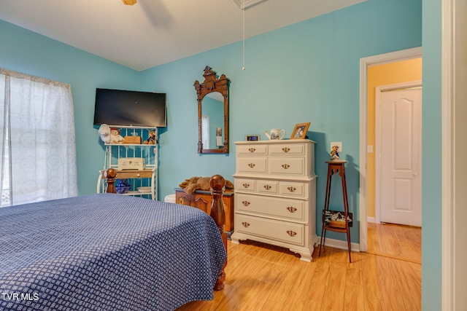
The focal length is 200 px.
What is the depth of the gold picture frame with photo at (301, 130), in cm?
233.4
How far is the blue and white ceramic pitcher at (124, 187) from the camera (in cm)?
341.2
